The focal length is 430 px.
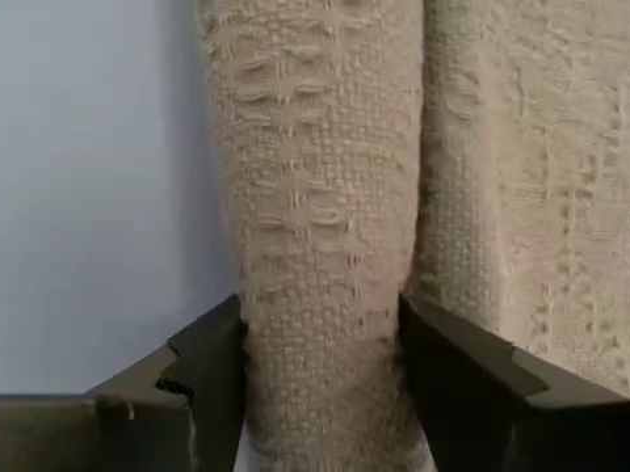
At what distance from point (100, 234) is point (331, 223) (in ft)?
0.201

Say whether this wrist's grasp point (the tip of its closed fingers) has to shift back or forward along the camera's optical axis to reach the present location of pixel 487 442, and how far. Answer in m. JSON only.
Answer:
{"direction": "back", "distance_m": 0.041}

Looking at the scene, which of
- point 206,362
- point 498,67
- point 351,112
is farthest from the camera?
point 498,67

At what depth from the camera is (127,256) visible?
0.108m

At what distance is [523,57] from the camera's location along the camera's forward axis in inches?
5.27

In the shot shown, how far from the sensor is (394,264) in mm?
97

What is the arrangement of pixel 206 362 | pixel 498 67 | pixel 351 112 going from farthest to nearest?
pixel 498 67 > pixel 351 112 > pixel 206 362

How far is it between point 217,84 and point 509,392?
80 mm

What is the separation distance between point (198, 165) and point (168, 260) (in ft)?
0.090

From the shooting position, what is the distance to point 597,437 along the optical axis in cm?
4.8

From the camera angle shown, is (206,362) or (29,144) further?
(29,144)

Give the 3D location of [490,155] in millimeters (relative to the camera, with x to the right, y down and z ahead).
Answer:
(49, -23, 124)

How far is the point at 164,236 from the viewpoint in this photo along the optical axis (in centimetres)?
11.2

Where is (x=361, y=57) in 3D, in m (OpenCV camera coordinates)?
(0.010, -0.039, 0.093)

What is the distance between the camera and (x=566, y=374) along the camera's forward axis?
0.224 feet

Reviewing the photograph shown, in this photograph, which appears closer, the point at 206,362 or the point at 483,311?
the point at 206,362

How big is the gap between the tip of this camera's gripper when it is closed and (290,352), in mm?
23

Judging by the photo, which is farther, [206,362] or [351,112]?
[351,112]

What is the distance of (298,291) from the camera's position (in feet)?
0.290

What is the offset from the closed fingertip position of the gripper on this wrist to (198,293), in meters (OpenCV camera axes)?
(-0.034, -0.003, 0.005)

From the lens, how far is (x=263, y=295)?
88 millimetres

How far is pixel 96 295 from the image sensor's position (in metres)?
0.105

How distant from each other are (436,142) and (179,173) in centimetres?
7.0

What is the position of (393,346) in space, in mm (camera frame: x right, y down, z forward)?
(17, 25, 96)

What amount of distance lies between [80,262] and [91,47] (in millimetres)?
57

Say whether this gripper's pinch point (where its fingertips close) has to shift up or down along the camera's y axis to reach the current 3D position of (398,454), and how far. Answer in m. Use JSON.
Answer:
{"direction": "down", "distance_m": 0.030}
